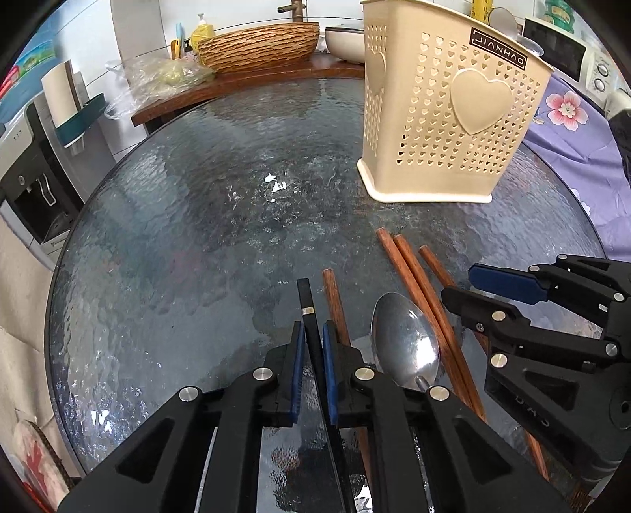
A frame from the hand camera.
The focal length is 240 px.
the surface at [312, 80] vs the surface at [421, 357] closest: surface at [421, 357]
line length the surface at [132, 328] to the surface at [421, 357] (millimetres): 181
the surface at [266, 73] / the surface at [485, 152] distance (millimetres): 590
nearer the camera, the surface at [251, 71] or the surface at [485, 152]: surface at [485, 152]
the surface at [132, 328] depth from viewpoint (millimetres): 131
